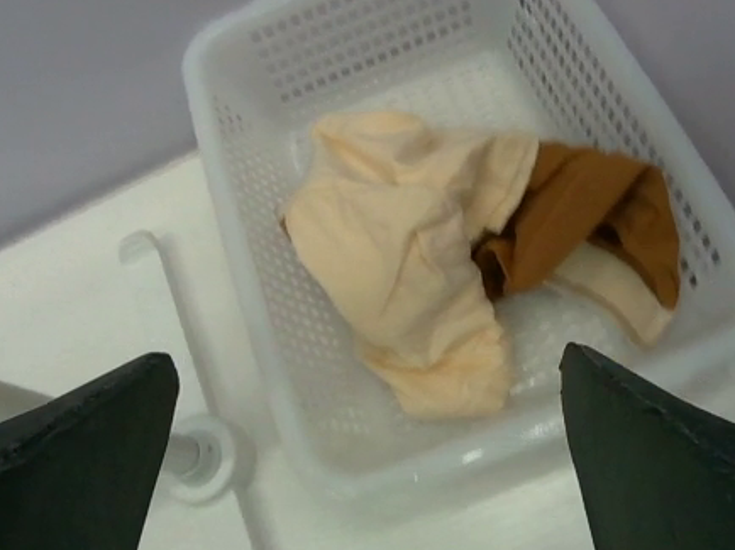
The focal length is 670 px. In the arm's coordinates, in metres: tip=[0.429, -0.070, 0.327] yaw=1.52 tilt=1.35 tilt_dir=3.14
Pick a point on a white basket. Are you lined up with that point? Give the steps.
White basket: pixel (354, 11)
Where the gripper would land if it went straight down: (480, 527)
Error right in the picture: about -0.061 m
Error up in the picture: about 0.347 m
Picture right, in the arm's axes = (cos(yaw), sin(yaw)) = (cos(1.52), sin(1.52)) = (0.051, 0.999)
Picture up, in the arm's axes = (-sin(yaw), cos(yaw)) = (-0.999, 0.051)
Move = error right * picture right + error up * picture up = -0.061 * (0.051, 0.999) + 0.347 * (-0.999, 0.051) = (-0.350, -0.043) m
Goal = tip + move = (0.429, -0.070) + (-0.350, -0.043) = (0.079, -0.113) m
Distance to move = sqrt((-0.350)^2 + (-0.043)^2) = 0.353 m
Lined up (within 0.02 m)? 0.353 >= 0.02, so no
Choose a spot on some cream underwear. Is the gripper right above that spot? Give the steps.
Cream underwear: pixel (412, 249)
Where the gripper would land if it went straight down: (480, 527)
Error right in the picture: about -0.021 m
Error up in the picture: about 0.140 m
Picture right, in the arm's axes = (cos(yaw), sin(yaw)) = (cos(1.52), sin(1.52)) = (0.051, 0.999)
Picture up, in the arm's axes = (-sin(yaw), cos(yaw)) = (-0.999, 0.051)
Move = error right * picture right + error up * picture up = -0.021 * (0.051, 0.999) + 0.140 * (-0.999, 0.051) = (-0.141, -0.014) m
Goal = tip + move = (0.429, -0.070) + (-0.141, -0.014) = (0.288, -0.084) m
Distance to move = sqrt((-0.141)^2 + (-0.014)^2) = 0.142 m
Lined up (within 0.02 m)? 0.142 >= 0.02, so no
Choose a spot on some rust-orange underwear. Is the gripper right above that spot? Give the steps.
Rust-orange underwear: pixel (581, 215)
Where the gripper would land if it went straight down: (480, 527)
Error right in the picture: about 0.076 m
Error up in the picture: about 0.155 m
Picture right, in the arm's axes = (cos(yaw), sin(yaw)) = (cos(1.52), sin(1.52)) = (0.051, 0.999)
Picture up, in the arm's axes = (-sin(yaw), cos(yaw)) = (-0.999, 0.051)
Move = error right * picture right + error up * picture up = 0.076 * (0.051, 0.999) + 0.155 * (-0.999, 0.051) = (-0.151, 0.084) m
Goal = tip + move = (0.429, -0.070) + (-0.151, 0.084) = (0.278, 0.014) m
Distance to move = sqrt((-0.151)^2 + 0.084^2) = 0.173 m
Lined up (within 0.02 m)? 0.173 >= 0.02, so no
